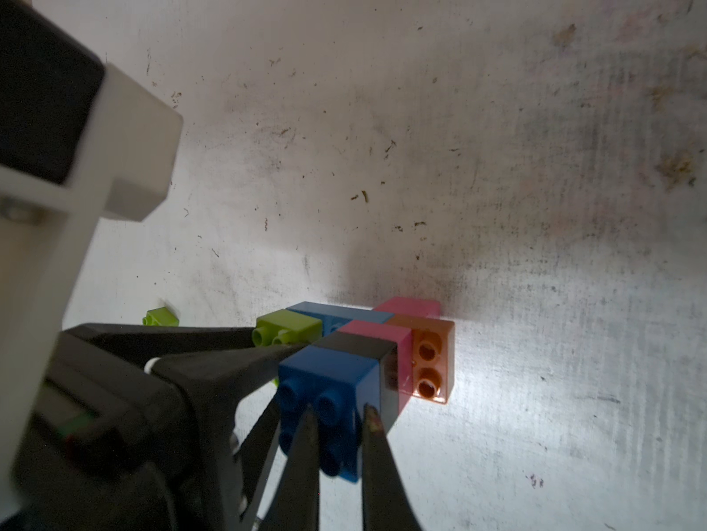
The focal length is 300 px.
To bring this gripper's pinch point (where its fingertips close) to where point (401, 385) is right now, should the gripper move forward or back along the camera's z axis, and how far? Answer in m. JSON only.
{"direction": "forward", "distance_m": 0.033}

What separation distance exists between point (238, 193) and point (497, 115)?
210mm

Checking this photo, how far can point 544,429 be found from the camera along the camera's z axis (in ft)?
0.569

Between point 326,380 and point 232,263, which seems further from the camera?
point 232,263

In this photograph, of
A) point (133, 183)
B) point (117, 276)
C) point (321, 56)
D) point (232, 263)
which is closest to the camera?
point (133, 183)

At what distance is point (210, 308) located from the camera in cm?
29.4

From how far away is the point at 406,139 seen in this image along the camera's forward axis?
0.636ft

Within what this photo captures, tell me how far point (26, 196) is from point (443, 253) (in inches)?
7.12

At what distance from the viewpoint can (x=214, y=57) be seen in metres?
0.267

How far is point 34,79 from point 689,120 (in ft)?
0.768

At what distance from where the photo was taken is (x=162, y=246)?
32.4 centimetres

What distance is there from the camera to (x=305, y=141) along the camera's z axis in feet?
0.749

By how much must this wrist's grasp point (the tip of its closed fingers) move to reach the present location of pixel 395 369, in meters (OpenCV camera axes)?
(0.020, -0.009, 0.026)

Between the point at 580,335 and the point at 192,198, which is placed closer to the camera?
the point at 580,335

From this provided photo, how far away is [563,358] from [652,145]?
0.345 feet

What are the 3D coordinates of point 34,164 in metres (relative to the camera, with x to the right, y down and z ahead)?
(-0.071, -0.021, 0.062)

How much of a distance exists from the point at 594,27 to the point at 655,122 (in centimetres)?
5.3

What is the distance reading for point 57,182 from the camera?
67mm

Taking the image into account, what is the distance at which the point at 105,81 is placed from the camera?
75 millimetres

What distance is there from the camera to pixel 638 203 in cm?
14.7

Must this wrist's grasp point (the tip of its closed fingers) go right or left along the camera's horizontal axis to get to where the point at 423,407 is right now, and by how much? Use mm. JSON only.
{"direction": "right", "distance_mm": 50}

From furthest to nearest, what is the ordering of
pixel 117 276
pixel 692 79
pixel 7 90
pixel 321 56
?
pixel 117 276
pixel 321 56
pixel 692 79
pixel 7 90

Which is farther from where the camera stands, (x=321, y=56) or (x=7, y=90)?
(x=321, y=56)

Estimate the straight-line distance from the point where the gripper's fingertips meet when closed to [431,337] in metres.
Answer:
0.063

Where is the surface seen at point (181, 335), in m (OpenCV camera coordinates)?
(-0.087, 0.033, 0.147)

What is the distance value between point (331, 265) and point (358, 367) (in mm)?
131

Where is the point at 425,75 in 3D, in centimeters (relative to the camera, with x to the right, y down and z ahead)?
(4.5, -11.1, 18.5)
